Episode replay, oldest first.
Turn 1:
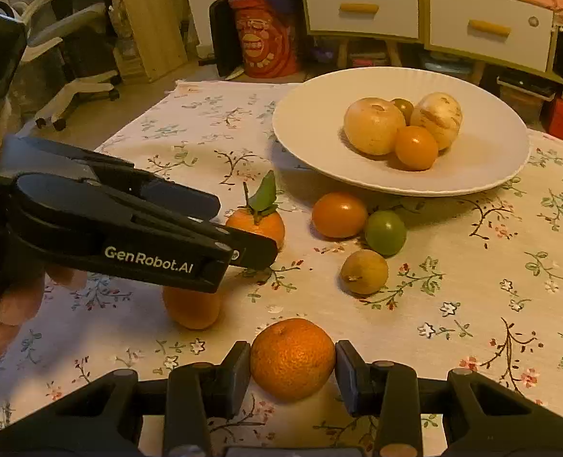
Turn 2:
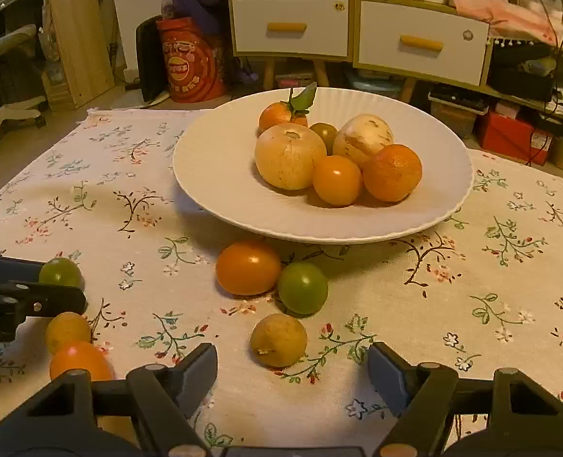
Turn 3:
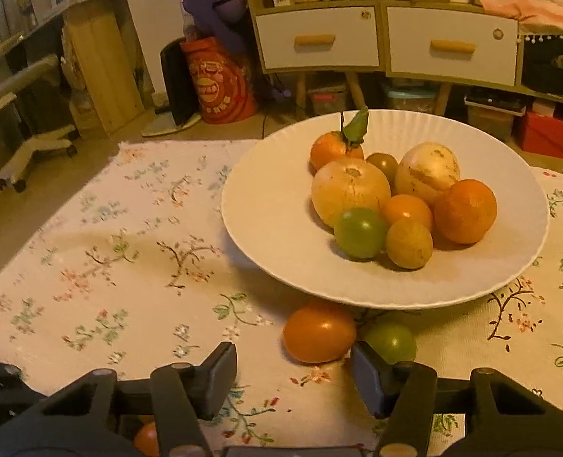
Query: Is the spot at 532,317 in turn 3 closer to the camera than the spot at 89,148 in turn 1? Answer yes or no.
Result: Yes
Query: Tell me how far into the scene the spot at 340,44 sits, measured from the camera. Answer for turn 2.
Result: ~948 mm
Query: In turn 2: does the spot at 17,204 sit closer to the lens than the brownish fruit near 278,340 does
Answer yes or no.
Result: No
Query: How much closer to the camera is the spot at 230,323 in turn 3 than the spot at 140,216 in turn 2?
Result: 46 mm
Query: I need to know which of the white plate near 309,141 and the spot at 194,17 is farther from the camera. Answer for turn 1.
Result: The spot at 194,17
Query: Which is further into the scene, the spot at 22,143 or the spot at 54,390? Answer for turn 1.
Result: The spot at 54,390
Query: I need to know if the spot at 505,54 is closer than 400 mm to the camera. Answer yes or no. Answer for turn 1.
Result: No
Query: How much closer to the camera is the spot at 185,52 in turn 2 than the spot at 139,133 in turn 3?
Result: 312 mm
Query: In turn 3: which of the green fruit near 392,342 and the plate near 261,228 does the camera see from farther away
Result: The plate
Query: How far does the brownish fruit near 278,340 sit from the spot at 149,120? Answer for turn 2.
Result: ~331 mm
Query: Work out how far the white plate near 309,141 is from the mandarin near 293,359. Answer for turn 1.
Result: ~188 mm
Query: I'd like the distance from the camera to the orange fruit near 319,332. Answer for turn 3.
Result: ~162 mm
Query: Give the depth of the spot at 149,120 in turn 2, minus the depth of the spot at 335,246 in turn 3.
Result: 174 mm
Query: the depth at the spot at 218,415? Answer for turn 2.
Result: ~146 mm
